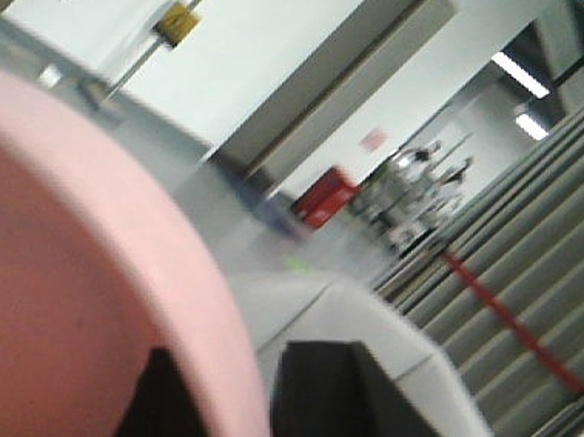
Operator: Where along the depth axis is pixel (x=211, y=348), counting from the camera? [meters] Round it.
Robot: About 0.10m from the camera.
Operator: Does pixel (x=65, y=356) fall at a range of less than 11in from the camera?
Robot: Yes
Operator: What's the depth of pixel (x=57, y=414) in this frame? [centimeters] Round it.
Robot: It's roughly 15cm from the lens.
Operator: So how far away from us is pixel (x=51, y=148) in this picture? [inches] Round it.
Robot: That's 3in.
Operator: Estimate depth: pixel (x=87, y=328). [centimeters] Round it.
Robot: It's about 15cm away.
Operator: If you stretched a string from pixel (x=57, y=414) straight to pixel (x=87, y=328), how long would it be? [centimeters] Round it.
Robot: Roughly 2cm.
